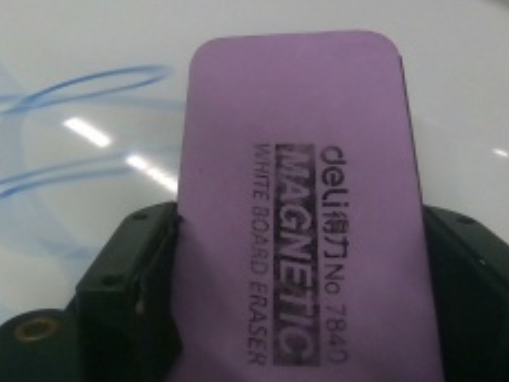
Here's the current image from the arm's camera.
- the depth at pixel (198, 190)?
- 9.0 centimeters
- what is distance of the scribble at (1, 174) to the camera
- 13.2 centimeters
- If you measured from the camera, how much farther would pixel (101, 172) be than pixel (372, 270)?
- 5.4 centimeters
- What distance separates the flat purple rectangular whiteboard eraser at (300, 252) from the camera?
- 8.3 centimeters
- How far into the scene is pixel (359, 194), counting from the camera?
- 8.6 centimeters
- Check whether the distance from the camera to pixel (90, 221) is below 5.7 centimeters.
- no
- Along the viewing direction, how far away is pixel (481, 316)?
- 7.0 centimeters
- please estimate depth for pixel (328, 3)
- 17.0 centimeters
